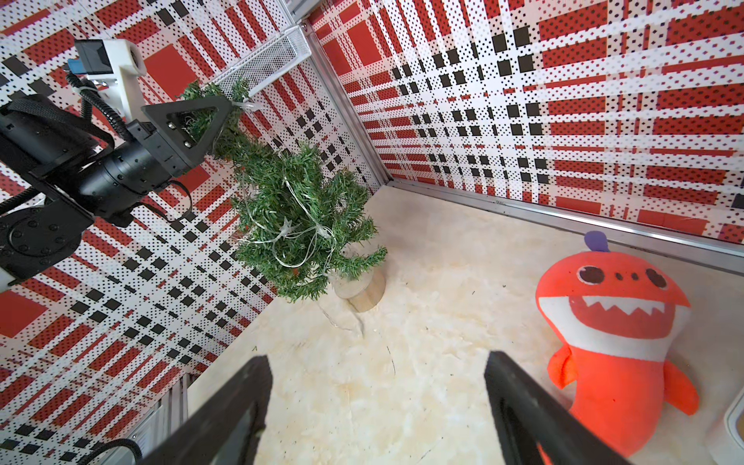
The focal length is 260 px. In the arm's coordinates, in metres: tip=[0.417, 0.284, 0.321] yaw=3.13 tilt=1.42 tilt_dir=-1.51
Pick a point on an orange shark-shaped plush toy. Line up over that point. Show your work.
Orange shark-shaped plush toy: pixel (615, 333)
Spot straight below the gripper: below the image
Offset right in the image ≈ 0.153 m
Offset up in the image ≈ 0.101 m
Image right, in the arm's axes = (cos(yaw), sin(yaw)) = (cos(3.13), sin(3.13)) = (-1.000, 0.012)
Image up, in the arm's axes = (-sin(yaw), cos(yaw)) = (-0.012, -1.000)
Move = offset right × image right + offset up × image up = 0.153 × (-1.000, 0.012) + 0.101 × (-0.012, -1.000) = (-0.154, -0.099) m
New position = tip + move = (0.417, 0.284) + (-0.154, -0.099) = (0.263, 0.185) m
Distance to move = √((-0.154)² + (-0.099)²) = 0.183 m
Lined up before the move (within 0.02 m)? 0.183 ≥ 0.02, so no
